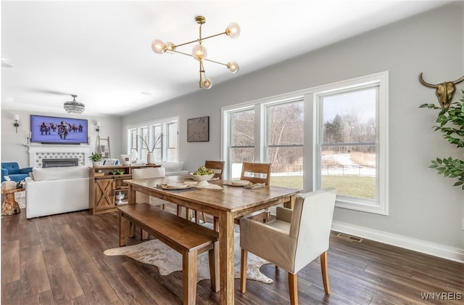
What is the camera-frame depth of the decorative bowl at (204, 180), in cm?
259.2
